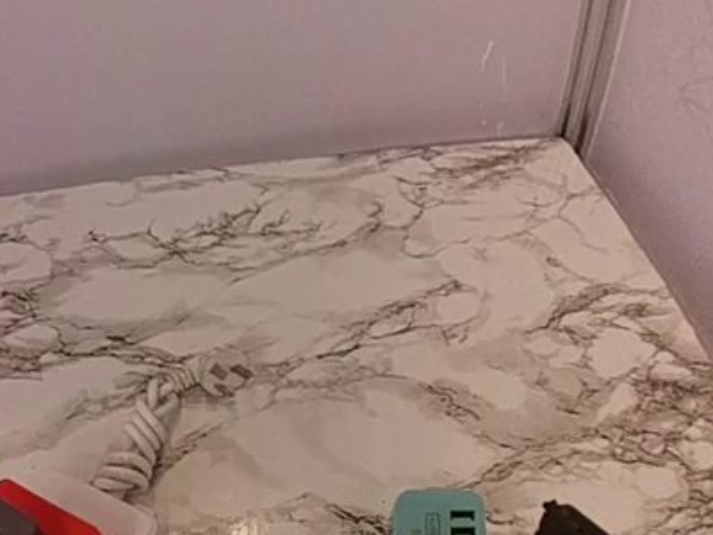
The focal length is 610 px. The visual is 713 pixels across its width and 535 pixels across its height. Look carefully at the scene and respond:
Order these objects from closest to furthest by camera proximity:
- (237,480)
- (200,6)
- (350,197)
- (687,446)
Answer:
(237,480)
(687,446)
(200,6)
(350,197)

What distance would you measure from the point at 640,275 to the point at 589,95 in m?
0.213

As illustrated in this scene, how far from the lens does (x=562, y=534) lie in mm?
88

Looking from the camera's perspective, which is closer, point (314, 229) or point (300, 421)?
point (300, 421)

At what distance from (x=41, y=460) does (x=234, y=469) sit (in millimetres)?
125

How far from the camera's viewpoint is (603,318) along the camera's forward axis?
44.3 centimetres

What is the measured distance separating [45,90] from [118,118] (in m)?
0.073

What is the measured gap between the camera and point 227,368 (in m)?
0.400

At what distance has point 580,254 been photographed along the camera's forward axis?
1.613 ft

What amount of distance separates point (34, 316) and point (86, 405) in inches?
3.92

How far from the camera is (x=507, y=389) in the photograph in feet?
1.304

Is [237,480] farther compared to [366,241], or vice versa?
[366,241]

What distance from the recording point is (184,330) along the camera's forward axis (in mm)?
422

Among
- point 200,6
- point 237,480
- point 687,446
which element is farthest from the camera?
point 200,6

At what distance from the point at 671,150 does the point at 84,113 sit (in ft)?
1.723

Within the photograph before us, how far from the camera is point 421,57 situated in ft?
1.788

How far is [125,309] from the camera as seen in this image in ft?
1.419

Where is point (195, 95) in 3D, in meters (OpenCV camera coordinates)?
(-0.142, -0.154, 0.520)

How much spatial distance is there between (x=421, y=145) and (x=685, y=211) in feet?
0.872

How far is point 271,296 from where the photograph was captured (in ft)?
1.469

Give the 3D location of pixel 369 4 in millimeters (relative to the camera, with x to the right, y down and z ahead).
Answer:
(16, -225, 497)

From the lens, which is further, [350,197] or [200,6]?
[350,197]

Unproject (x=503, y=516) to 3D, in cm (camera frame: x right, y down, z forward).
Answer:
(8.9, 14.4, 33.5)
